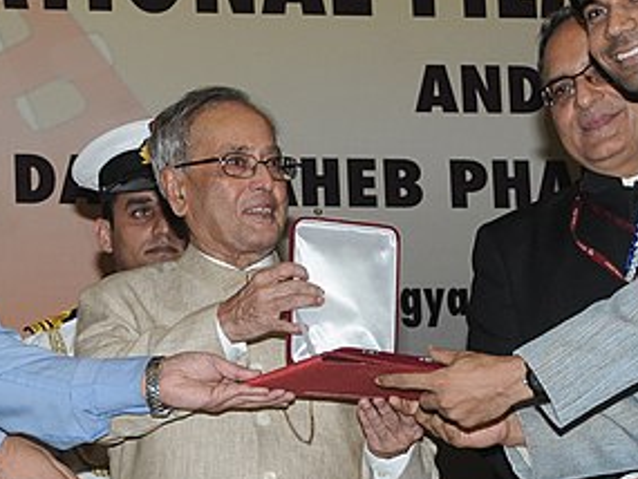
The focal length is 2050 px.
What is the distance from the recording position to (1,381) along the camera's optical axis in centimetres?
327

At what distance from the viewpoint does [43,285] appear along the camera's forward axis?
18.1 feet

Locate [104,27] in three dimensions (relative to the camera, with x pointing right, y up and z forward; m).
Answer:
(-0.60, 0.59, 5.72)

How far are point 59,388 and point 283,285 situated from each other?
396 millimetres

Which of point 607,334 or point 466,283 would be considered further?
point 466,283

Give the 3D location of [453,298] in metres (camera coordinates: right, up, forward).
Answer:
(0.37, -0.17, 5.73)

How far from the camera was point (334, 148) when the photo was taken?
5.79 m

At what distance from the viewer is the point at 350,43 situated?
231 inches

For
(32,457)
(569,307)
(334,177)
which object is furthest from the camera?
(334,177)

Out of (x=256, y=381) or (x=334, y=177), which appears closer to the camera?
(x=256, y=381)

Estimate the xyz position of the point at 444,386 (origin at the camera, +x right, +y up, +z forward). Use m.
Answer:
(0.19, -0.23, 3.18)

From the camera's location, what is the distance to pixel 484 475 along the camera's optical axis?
18.4ft

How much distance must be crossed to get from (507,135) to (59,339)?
1.94 m

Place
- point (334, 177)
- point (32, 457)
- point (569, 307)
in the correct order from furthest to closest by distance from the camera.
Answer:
point (334, 177) > point (569, 307) > point (32, 457)

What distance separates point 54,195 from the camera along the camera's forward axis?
220 inches

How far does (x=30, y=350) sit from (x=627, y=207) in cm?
106

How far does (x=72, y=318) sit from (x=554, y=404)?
1781 millimetres

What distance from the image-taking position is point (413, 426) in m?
3.34

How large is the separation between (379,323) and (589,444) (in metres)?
0.39

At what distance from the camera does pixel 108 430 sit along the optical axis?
130 inches

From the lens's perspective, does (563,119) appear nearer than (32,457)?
No

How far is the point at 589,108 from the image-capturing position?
145 inches

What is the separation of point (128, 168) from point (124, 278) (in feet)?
3.58
